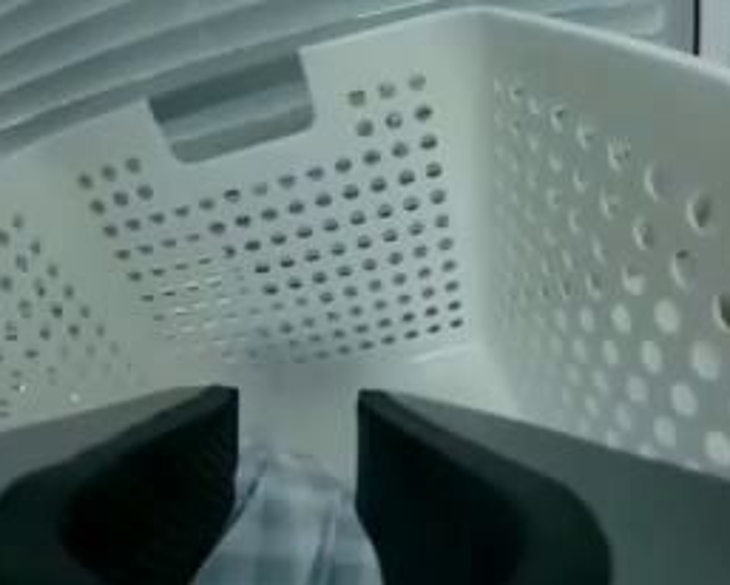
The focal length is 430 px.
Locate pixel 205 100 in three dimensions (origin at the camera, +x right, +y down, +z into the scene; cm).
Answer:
(-9.7, -11.6, 23.3)

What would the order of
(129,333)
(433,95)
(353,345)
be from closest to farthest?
(433,95), (129,333), (353,345)

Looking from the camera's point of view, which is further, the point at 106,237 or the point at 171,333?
the point at 171,333

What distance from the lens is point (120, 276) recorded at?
24.3 cm

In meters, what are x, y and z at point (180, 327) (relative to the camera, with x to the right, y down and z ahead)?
(-0.124, 0.028, 0.279)

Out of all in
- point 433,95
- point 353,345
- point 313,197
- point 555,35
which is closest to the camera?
point 555,35

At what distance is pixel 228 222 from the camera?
0.226m

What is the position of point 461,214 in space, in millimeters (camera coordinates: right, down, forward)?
(56, -43, 243)

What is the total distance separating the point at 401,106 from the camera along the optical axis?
0.635 feet

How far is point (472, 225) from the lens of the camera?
249 mm

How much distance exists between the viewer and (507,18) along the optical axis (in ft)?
0.478

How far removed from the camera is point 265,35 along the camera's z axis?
21.4cm

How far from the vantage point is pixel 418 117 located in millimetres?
200

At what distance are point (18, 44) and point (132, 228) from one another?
14.7cm

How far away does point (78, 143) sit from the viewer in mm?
184

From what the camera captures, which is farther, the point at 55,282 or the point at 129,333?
the point at 129,333

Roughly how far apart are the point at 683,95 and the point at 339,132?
0.147 m

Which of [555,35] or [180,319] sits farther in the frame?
[180,319]

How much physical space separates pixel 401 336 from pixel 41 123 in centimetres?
29.0

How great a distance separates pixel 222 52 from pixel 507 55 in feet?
0.533

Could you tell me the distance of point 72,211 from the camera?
0.206 metres

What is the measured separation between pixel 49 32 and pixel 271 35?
14.4cm

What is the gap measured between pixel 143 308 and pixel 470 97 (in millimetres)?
235
